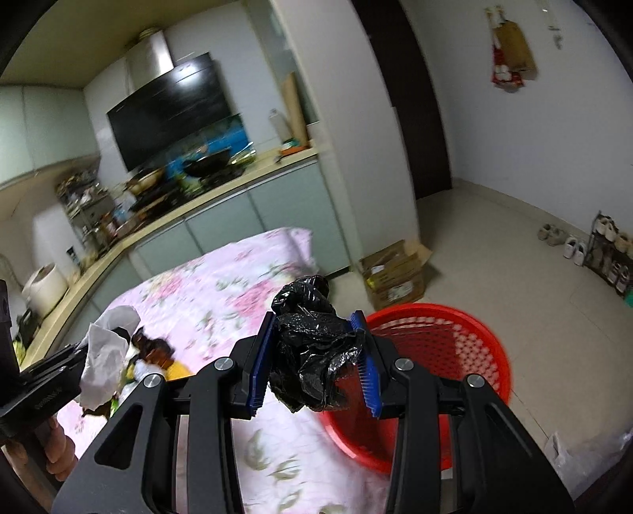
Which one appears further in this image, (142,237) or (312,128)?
(142,237)

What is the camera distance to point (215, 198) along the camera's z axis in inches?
43.79

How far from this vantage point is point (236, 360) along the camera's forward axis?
7.9 cm

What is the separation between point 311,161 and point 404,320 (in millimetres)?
1019

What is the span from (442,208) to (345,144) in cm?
130.0

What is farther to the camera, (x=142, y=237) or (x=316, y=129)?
(x=142, y=237)

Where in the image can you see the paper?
(103,356)

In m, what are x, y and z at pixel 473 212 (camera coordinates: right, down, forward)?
(1.232, -0.365, 1.571)

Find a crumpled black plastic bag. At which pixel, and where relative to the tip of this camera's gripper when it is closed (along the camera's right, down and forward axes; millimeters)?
(312, 344), offset (-2, -2, -33)

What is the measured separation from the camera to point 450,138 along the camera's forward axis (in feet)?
5.85

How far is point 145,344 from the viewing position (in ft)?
0.94

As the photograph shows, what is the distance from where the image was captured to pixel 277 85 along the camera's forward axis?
4.378 ft

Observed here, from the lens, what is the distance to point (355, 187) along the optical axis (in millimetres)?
967

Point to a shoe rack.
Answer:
[608, 254]

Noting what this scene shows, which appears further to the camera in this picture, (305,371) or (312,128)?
(312,128)

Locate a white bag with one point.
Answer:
(584, 454)

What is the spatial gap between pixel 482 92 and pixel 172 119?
218.7cm

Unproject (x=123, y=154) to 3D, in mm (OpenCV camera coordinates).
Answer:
(-1303, -722, 1163)

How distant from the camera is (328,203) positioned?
1257 mm

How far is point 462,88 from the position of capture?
129.6cm

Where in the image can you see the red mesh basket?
(467, 344)

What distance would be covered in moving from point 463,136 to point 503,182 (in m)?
0.54
